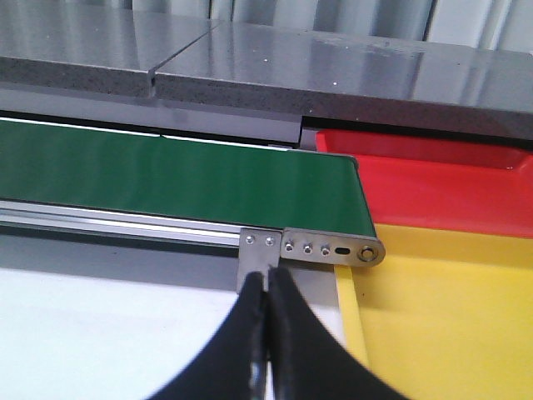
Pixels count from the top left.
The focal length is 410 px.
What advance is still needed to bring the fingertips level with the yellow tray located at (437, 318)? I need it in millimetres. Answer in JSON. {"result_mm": 188}
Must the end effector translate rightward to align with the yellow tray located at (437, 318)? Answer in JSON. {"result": true}
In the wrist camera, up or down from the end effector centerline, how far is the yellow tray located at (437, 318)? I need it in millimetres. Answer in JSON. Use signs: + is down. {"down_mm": 150}
